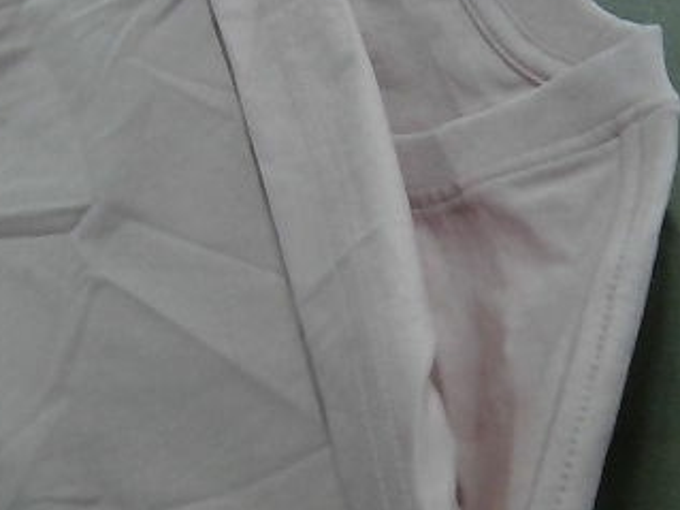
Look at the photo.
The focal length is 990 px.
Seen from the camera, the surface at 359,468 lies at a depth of 20.5 centimetres.
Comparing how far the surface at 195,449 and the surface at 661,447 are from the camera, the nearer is the surface at 661,447.
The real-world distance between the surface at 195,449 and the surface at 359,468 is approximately 5.5 centimetres.
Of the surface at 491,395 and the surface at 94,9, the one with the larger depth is the surface at 94,9.
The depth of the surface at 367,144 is 24.0 centimetres.
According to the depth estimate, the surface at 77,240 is 27.4 centimetres from the camera.
